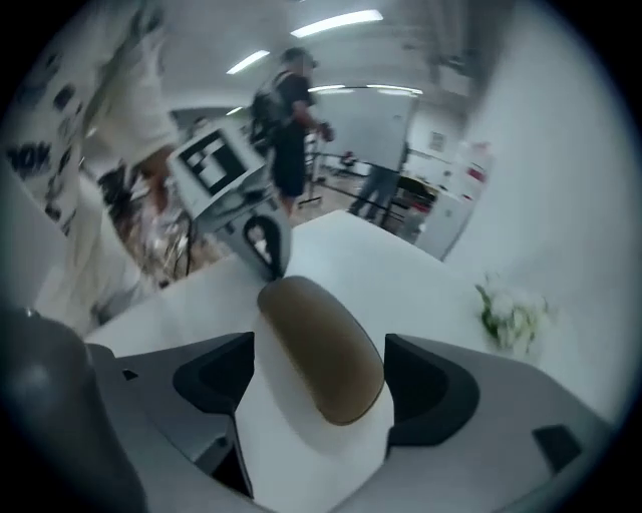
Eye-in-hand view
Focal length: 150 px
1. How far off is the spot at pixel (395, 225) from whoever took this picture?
About 2235 mm from the camera.
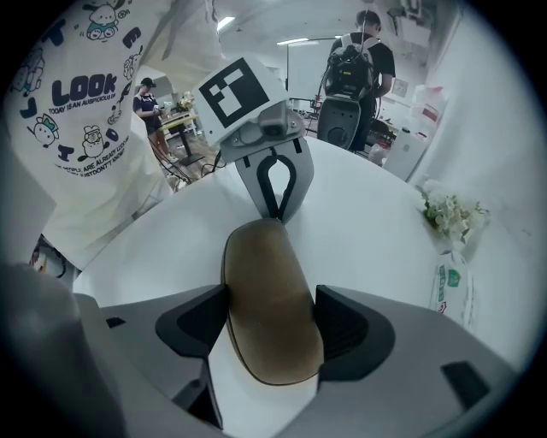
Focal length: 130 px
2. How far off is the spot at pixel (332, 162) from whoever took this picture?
About 322 mm from the camera.
